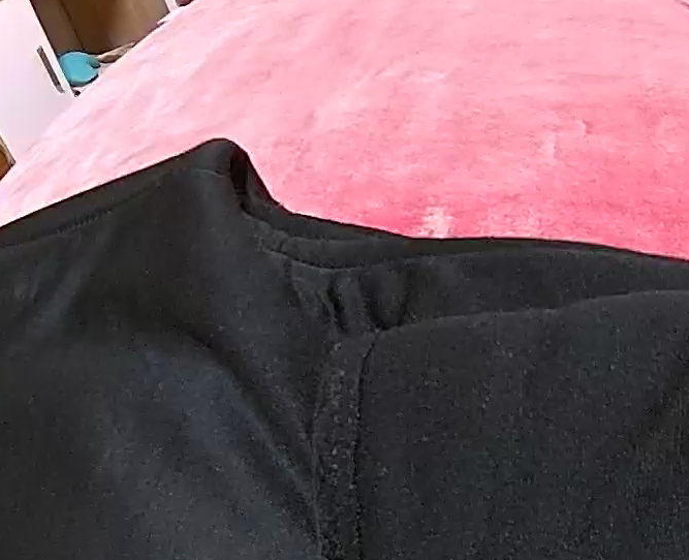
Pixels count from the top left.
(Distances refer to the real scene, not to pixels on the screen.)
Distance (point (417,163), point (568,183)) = 64 mm.
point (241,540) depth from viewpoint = 134 mm.
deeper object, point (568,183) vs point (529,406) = Point (568,183).
